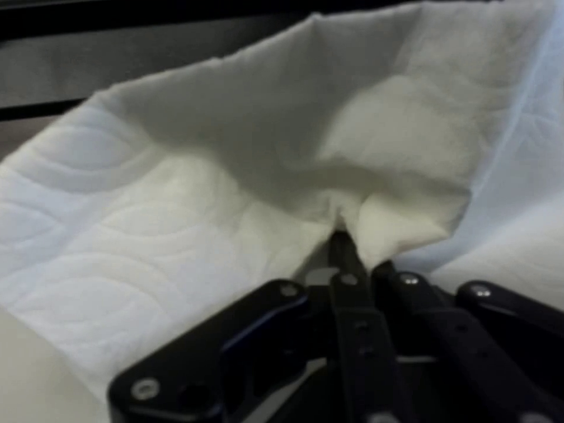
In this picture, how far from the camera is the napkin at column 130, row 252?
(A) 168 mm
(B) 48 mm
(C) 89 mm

A

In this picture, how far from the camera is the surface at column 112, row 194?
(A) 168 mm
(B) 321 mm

A

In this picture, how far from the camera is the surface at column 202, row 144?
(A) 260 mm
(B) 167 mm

B

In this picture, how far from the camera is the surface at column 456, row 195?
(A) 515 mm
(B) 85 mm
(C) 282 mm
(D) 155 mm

D

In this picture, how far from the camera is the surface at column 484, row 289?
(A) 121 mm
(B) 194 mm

A

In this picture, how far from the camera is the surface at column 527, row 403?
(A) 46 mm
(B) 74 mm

B

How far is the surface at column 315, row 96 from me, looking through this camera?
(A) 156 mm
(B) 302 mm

A

